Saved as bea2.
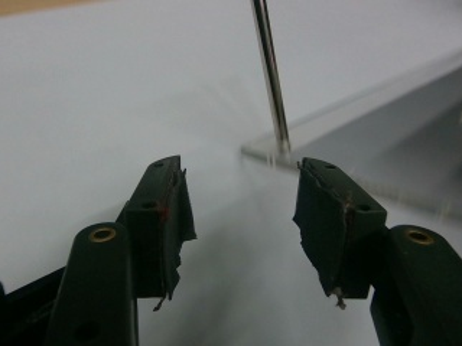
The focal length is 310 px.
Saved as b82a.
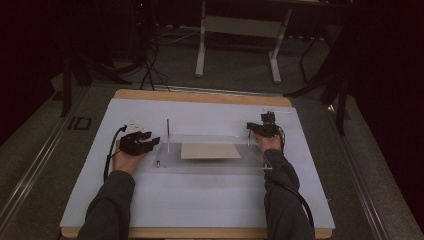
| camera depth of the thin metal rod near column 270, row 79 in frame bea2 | 136 mm. |
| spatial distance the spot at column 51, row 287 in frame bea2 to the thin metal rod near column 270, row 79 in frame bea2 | 112 mm. |
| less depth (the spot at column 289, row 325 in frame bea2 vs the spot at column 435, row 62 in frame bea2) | The spot at column 289, row 325 in frame bea2. |
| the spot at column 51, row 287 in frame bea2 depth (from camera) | 64 mm. |
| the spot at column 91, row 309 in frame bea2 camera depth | 50 mm. |
